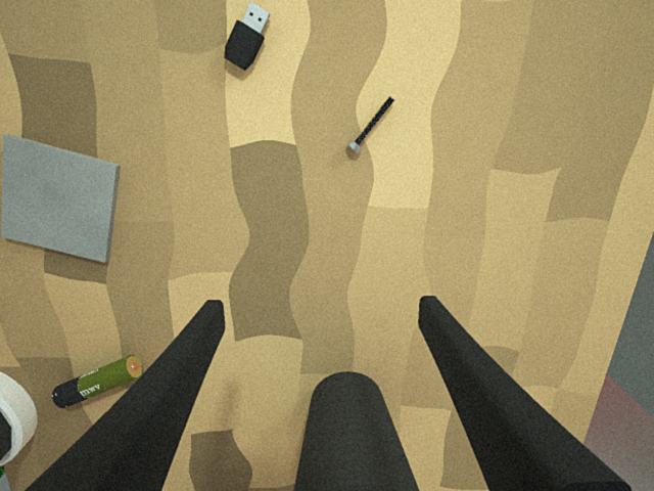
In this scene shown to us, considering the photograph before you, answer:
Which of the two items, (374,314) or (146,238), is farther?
(374,314)

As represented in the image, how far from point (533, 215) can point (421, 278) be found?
8.8cm

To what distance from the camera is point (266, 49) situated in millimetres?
236

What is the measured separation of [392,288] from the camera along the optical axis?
0.289m

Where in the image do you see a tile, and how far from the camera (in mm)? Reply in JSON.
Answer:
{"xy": [58, 198], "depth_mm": 257}

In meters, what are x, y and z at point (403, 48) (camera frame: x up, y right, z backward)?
(0.118, 0.046, -0.237)

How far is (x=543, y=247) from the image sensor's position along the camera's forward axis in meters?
0.281

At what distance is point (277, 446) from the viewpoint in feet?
1.106

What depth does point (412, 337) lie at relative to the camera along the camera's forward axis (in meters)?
0.303

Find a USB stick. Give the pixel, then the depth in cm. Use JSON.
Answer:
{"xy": [246, 37], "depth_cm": 22.4}

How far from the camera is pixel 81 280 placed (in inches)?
11.14

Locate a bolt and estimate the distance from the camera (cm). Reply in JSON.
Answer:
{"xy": [370, 126], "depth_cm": 24.5}

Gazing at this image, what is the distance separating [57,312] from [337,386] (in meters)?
0.214

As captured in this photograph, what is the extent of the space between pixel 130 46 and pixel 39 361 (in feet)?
0.797

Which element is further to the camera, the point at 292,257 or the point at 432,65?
the point at 292,257

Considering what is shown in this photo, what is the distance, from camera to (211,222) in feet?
0.887

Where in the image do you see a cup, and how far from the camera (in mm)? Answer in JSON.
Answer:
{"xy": [352, 440], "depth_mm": 238}

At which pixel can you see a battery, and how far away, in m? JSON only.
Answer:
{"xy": [97, 382], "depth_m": 0.291}

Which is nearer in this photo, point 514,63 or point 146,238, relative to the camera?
point 514,63

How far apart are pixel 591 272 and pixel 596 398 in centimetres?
11.7

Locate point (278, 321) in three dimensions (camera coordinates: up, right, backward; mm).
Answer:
(-57, -36, -297)

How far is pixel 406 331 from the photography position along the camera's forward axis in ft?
0.990
